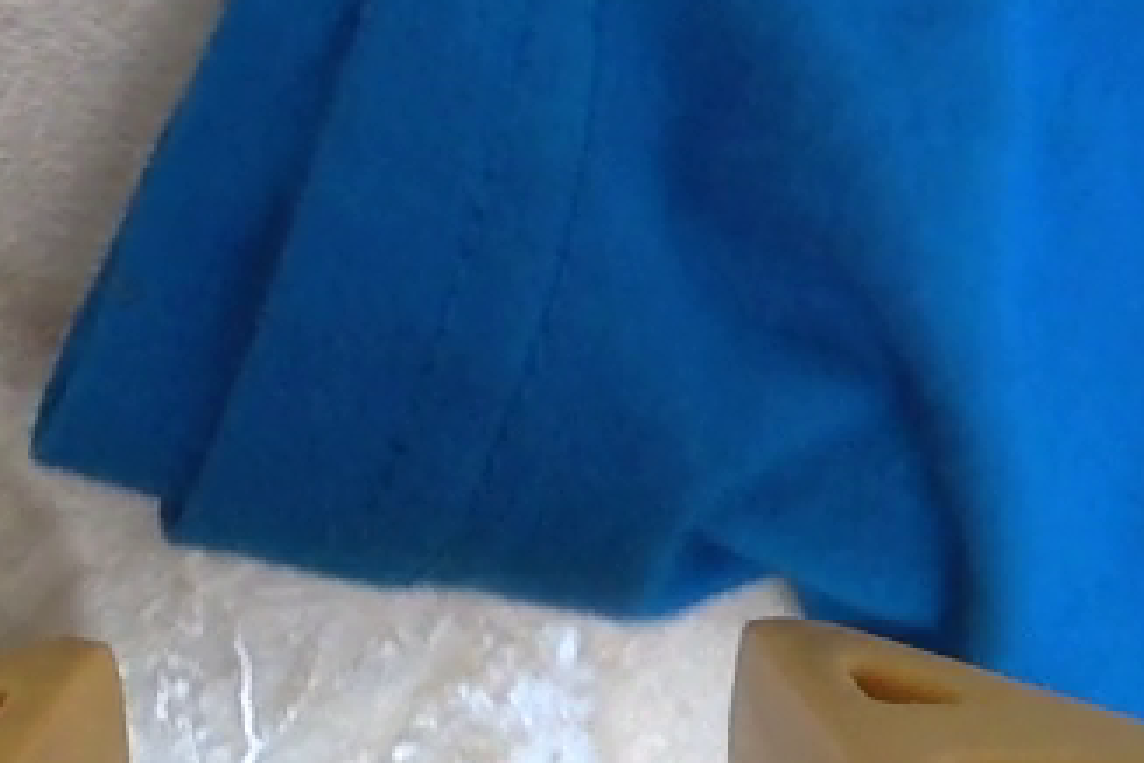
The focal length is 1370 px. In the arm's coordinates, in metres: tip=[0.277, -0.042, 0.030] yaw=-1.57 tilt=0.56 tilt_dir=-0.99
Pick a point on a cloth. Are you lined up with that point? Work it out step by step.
Cloth: at (865, 92)
Where the gripper would land: (329, 602)
Error right in the picture ≈ 0.039 m
Error up in the picture ≈ 0.040 m
Picture right, in the arm's axes = (cos(yaw), sin(yaw)) = (cos(-1.57), sin(-1.57)) = (0.001, -1.000)
Picture up, in the arm's axes = (-sin(yaw), cos(yaw)) = (1.000, 0.001)
Move = error right * picture right + error up * picture up = 0.039 * (0.001, -1.000) + 0.040 * (1.000, 0.001) = (0.040, -0.039) m
Target = tip + move = (0.277, -0.042) + (0.040, -0.039) = (0.317, -0.081) m
Length of the move = sqrt(0.040^2 + (-0.039)^2) = 0.056 m
Lined up (within 0.02 m)? 0.056 >= 0.02, so no
